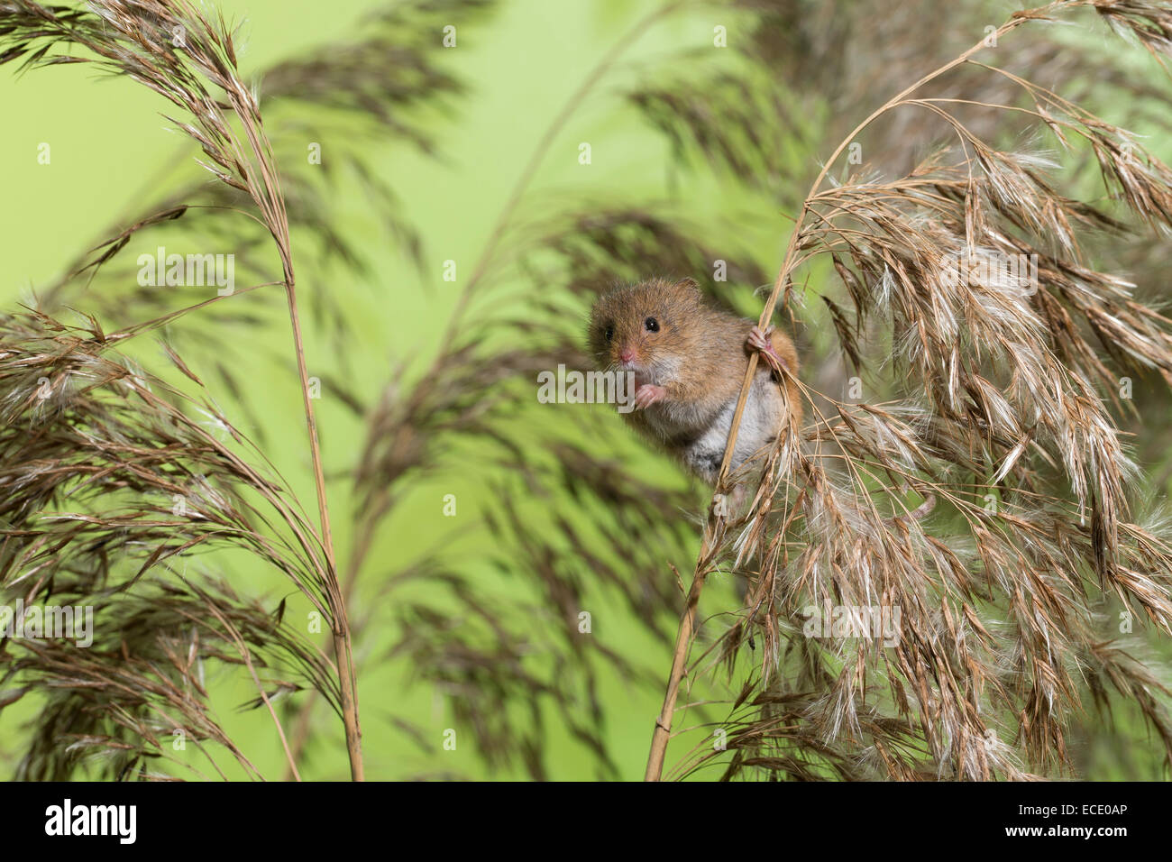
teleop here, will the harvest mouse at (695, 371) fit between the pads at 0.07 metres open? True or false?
true
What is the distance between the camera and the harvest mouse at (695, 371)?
In this image, the depth of the harvest mouse at (695, 371) is roughly 0.235 metres.
